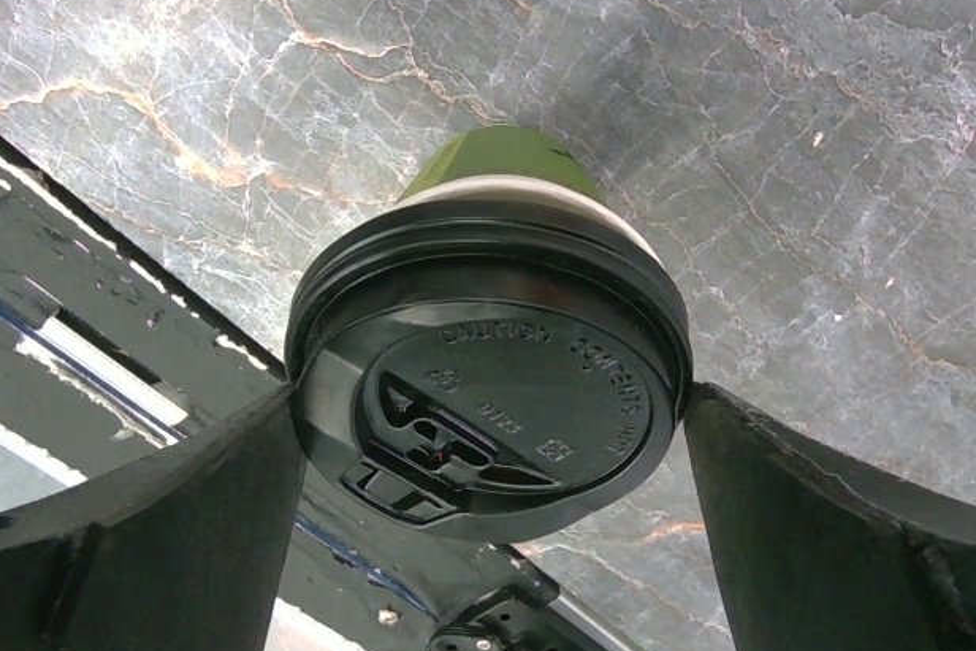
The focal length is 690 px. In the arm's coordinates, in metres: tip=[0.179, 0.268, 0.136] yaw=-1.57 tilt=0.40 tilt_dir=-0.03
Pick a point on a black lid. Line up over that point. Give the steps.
Black lid: pixel (490, 322)
Where the gripper would land: (496, 397)
Error right in the image ≈ -0.001 m
Error up in the image ≈ 0.028 m
Image right, in the arm's axes = (cos(yaw), sin(yaw)) = (cos(-1.57), sin(-1.57)) = (0.001, -1.000)
Image up, in the arm's axes = (-sin(yaw), cos(yaw)) = (1.000, 0.001)
Move = error right · image right + error up · image up = -0.001 · (0.001, -1.000) + 0.028 · (1.000, 0.001) = (0.028, 0.001) m
New position = tip + move = (0.179, 0.268) + (0.028, 0.001) = (0.207, 0.269) m
Distance to move = √(0.028² + 0.001²) = 0.028 m
Lined up already (within 0.02 m)? 0.028 ≥ 0.02, so no
